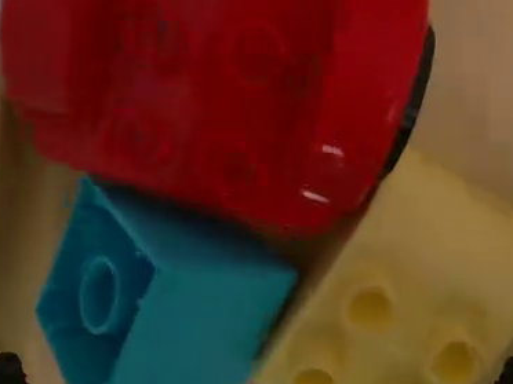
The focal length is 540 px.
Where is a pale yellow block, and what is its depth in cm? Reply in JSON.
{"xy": [413, 311], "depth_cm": 9.0}
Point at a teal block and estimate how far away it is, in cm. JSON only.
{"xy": [170, 311], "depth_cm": 8.4}
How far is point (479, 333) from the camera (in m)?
0.090
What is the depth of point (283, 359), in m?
0.095
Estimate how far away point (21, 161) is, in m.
0.109
